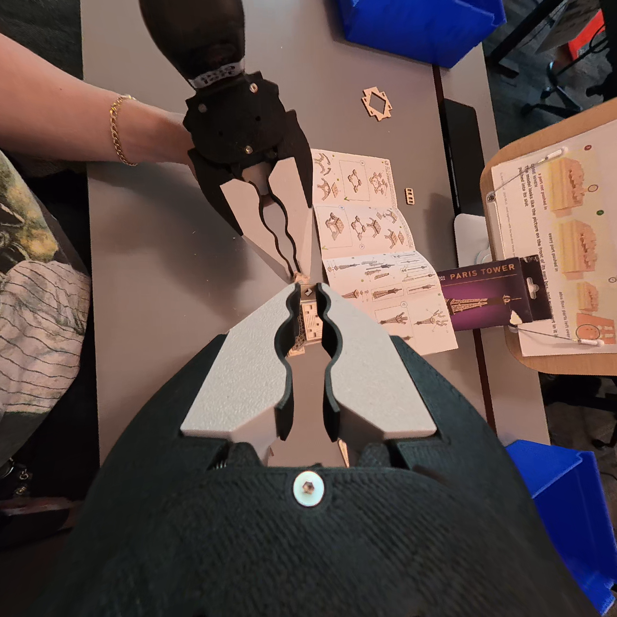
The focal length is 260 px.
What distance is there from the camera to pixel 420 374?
0.079 meters

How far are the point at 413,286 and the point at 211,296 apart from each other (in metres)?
0.285

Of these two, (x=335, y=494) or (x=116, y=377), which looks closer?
(x=335, y=494)

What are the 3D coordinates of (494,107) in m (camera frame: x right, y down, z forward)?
(1.317, -1.420, 1.831)

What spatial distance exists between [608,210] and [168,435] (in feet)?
1.666

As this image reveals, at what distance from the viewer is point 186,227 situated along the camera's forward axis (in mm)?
321

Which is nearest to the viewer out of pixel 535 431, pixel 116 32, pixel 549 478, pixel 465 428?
pixel 465 428

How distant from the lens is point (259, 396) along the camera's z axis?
7.2 cm

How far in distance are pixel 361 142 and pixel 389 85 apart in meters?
0.147

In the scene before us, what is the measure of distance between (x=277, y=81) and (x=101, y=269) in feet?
1.206

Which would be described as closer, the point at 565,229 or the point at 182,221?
the point at 182,221

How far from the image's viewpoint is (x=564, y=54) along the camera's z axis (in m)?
2.251

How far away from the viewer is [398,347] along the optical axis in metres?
0.089

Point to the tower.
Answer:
(308,320)

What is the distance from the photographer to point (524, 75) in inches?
78.90

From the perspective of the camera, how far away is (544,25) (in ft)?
6.969

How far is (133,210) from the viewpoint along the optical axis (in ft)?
0.989

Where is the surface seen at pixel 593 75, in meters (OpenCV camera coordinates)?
(2.663, -2.176, 2.420)
